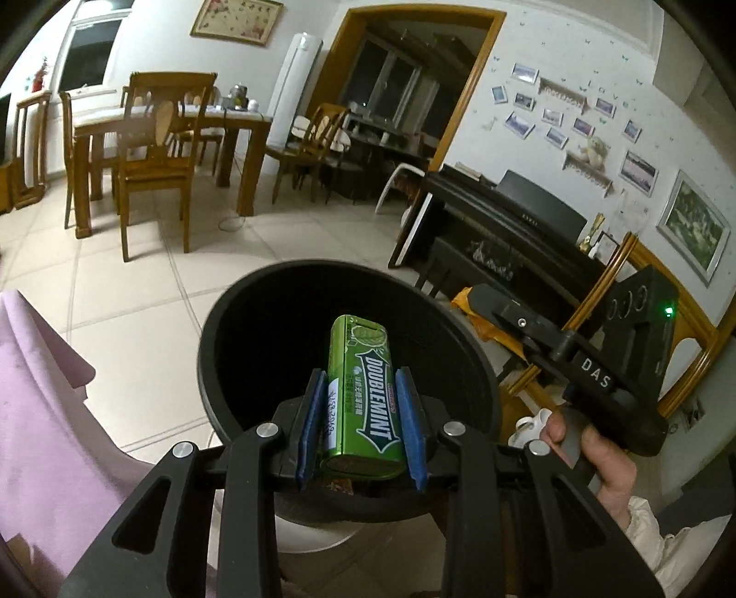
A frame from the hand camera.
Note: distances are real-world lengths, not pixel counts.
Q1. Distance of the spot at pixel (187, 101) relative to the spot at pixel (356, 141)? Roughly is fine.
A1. It comes to 204 centimetres.

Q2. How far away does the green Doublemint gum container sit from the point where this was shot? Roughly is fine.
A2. I'd estimate 10 centimetres.

